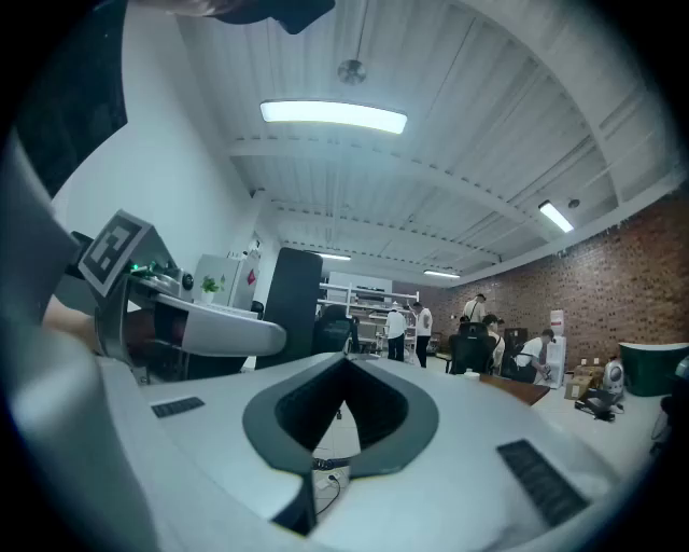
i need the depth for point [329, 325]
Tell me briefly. I'd estimate 1.83 m.
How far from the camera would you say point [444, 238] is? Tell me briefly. Approximately 3.01 m.
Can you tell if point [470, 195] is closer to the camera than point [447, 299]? Yep.
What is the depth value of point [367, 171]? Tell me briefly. About 1.83 m.
